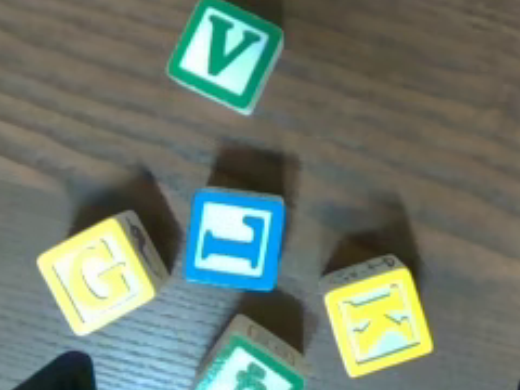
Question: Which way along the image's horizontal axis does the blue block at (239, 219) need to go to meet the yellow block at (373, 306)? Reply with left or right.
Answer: Right

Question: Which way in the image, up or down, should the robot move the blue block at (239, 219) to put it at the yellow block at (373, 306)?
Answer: Down

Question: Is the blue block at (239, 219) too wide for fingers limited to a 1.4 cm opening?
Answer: Yes

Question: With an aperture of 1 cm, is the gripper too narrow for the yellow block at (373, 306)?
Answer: Yes

